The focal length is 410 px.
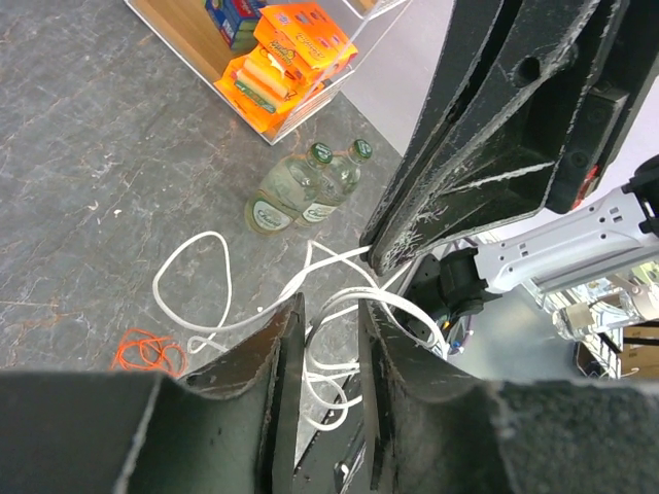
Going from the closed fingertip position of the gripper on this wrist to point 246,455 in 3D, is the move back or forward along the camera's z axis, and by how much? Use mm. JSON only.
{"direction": "back", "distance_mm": 91}

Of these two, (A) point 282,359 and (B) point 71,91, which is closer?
(A) point 282,359

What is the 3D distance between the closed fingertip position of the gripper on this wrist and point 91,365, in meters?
0.353

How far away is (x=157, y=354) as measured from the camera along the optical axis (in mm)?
429

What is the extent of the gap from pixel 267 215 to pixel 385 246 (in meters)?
0.381

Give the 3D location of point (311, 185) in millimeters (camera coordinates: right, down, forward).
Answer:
(-28, -72, 465)

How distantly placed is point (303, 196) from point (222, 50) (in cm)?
33.8

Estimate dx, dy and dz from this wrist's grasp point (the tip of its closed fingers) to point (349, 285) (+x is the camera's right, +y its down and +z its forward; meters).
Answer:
(0.023, 0.037, 0.461)

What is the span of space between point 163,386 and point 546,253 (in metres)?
0.520

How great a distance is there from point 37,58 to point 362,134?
50.7 centimetres

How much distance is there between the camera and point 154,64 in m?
0.578

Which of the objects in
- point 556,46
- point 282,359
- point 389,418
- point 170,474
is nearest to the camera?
point 170,474

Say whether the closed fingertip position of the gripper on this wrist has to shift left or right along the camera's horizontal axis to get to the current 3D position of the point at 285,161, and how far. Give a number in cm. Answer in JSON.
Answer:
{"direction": "left", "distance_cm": 5.6}

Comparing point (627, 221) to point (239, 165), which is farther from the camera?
point (239, 165)

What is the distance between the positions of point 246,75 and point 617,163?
631mm

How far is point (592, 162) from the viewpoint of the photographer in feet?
0.485

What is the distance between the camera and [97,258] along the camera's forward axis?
0.434 metres

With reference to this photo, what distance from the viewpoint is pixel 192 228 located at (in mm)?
507

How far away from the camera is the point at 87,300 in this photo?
41.3 centimetres

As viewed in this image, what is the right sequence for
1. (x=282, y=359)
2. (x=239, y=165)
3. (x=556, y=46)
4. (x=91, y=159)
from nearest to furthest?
(x=282, y=359)
(x=556, y=46)
(x=91, y=159)
(x=239, y=165)

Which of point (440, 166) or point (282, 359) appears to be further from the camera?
point (440, 166)

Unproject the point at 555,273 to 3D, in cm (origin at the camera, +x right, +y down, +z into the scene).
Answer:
(46.4, 5.4, 84.7)

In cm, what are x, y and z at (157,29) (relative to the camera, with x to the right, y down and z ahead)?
(-26.7, -32.7, 59.7)

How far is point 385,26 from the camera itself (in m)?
0.707

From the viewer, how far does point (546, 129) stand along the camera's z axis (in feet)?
0.489

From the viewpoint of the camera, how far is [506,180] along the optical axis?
169 millimetres

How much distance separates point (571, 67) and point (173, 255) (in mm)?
447
